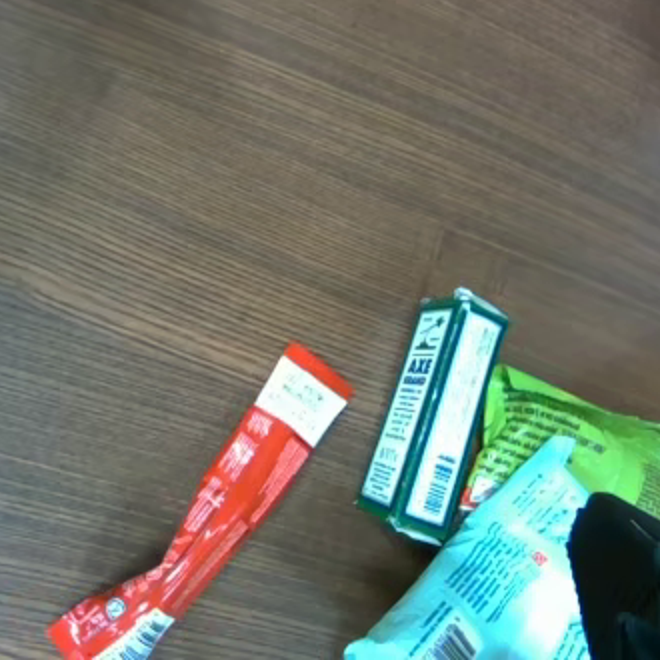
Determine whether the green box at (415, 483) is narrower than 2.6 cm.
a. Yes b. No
b.
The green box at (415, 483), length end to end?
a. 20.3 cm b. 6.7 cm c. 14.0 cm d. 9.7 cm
d.
